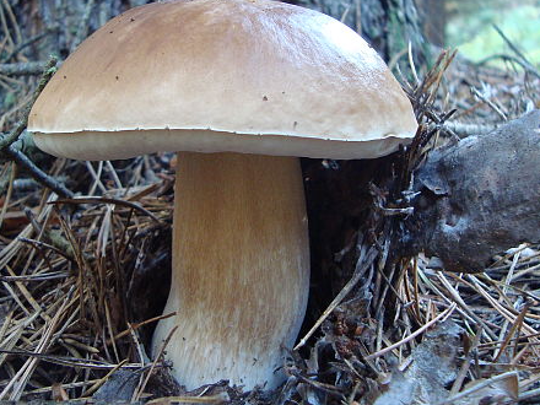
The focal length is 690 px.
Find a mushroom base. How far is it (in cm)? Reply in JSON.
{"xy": [236, 268], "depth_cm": 24.8}
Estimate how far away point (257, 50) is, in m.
0.202
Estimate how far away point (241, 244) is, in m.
0.247
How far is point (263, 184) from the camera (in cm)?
24.6
